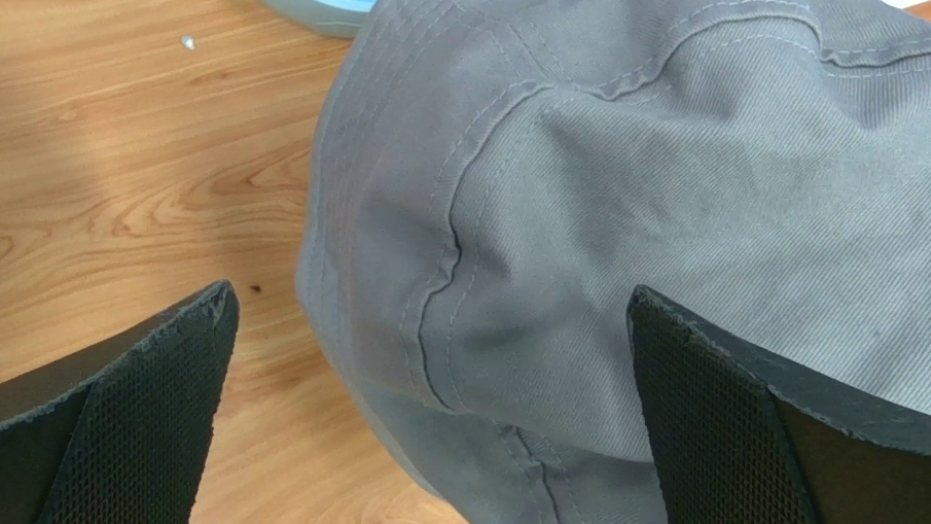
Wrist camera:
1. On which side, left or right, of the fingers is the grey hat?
right
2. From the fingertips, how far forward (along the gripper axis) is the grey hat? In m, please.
0.019 m
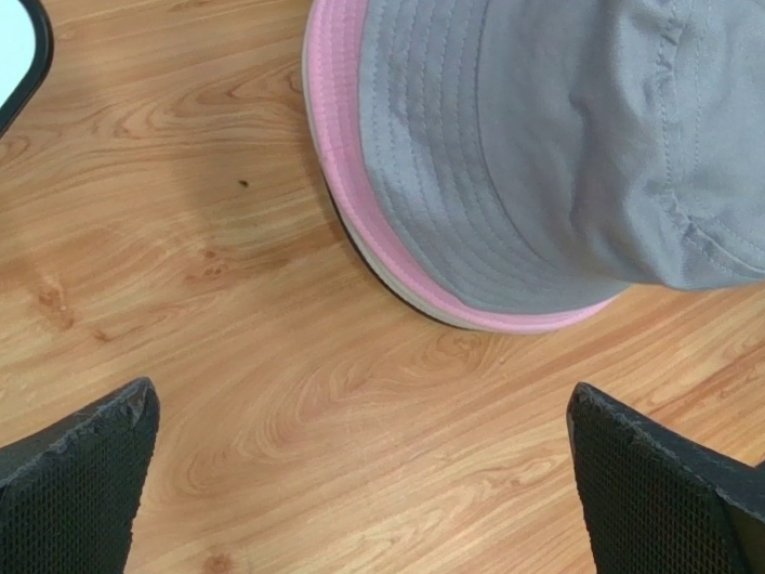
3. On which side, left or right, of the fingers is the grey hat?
right
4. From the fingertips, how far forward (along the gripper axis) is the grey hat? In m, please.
0.112 m
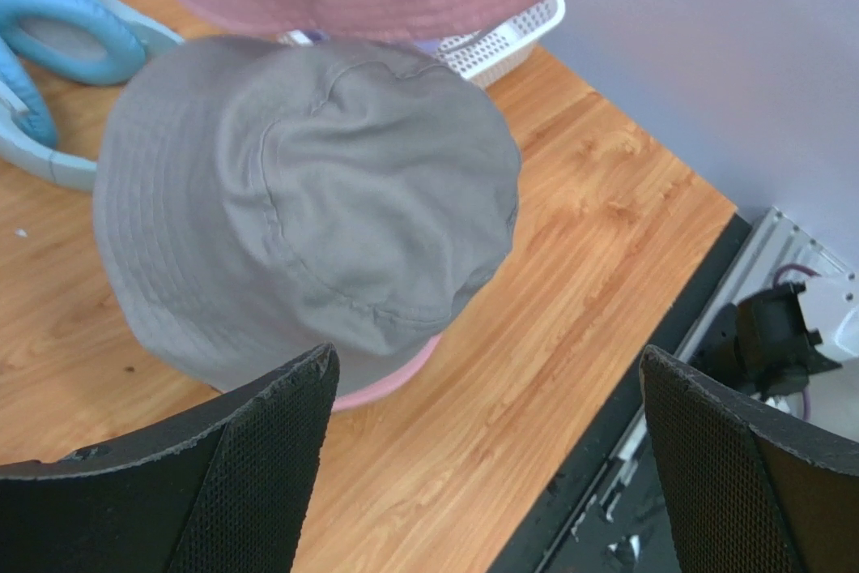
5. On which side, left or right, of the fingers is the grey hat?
left
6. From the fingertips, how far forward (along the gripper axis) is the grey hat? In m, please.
0.098 m
